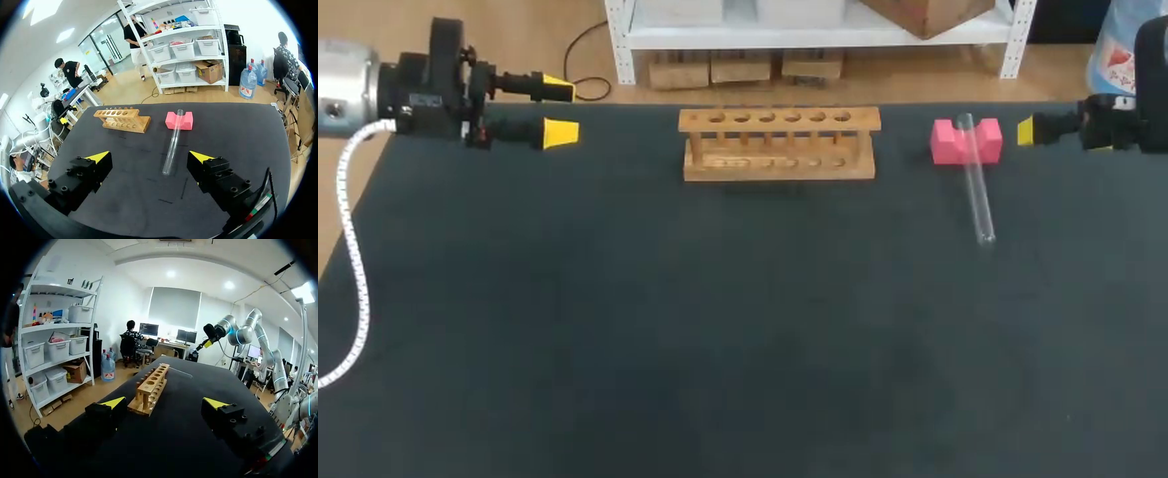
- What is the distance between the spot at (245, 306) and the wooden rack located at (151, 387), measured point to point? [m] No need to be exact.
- The segment joining the spot at (245, 306) and the wooden rack located at (151, 387) has a length of 3.7 meters.
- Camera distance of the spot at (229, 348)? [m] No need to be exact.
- From the viewpoint of this photo, the spot at (229, 348) is 2.7 meters away.
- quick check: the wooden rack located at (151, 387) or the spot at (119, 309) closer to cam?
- In the comparison between the wooden rack located at (151, 387) and the spot at (119, 309), the closer to the camera is the wooden rack located at (151, 387).
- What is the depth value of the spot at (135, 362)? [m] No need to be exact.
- Measured from the camera, the spot at (135, 362) is 2.8 meters away.
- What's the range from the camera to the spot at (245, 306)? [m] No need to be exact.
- Relative to the camera, the spot at (245, 306) sits at a depth of 2.2 meters.
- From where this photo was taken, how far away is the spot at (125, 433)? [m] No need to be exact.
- Seen from the camera, the spot at (125, 433) lies at a depth of 0.2 meters.
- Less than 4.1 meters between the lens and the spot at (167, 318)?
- Yes
